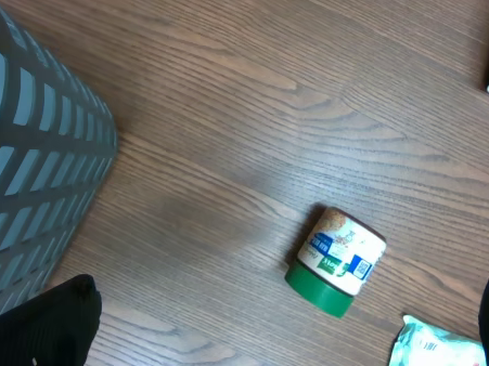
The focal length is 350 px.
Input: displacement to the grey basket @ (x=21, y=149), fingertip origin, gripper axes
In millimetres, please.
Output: The grey basket @ (x=21, y=149) is 114 millimeters left, 11 millimeters up and 77 millimeters forward.
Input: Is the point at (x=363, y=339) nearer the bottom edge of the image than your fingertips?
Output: Yes.
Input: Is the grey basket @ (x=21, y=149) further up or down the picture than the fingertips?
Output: In the picture, the grey basket @ (x=21, y=149) appears further up.
